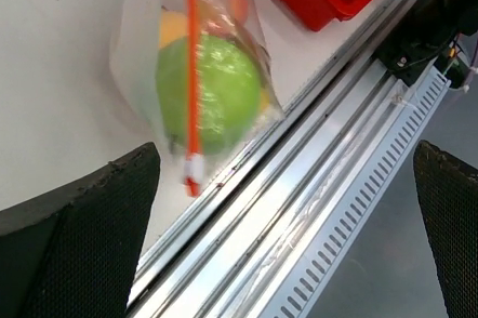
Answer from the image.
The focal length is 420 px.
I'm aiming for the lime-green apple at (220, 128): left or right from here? left
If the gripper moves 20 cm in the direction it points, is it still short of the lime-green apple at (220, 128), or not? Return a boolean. false
